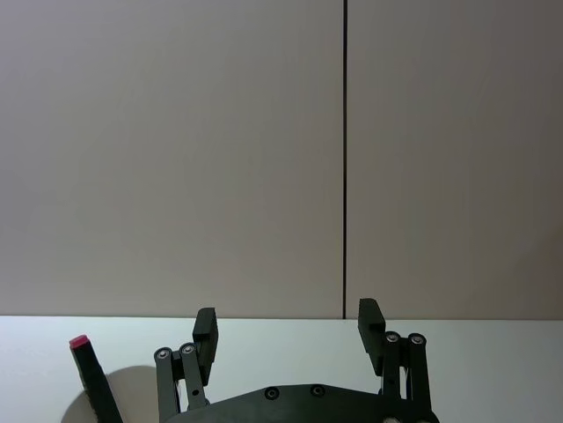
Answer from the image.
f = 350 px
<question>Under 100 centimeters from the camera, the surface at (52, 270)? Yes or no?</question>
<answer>Yes.</answer>
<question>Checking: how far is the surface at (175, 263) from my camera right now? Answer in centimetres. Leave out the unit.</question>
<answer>51.5</answer>
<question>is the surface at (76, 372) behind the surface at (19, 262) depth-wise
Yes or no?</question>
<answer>No.</answer>
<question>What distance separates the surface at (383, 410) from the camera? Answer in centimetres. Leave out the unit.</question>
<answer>10.4</answer>
